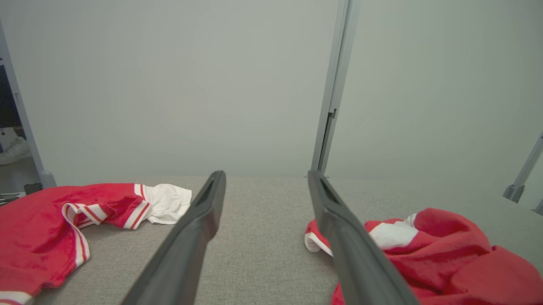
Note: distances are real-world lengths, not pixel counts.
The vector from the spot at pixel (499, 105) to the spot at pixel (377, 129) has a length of 535mm.
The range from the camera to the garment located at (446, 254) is 210mm.
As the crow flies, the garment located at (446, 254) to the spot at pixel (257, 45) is 615mm.
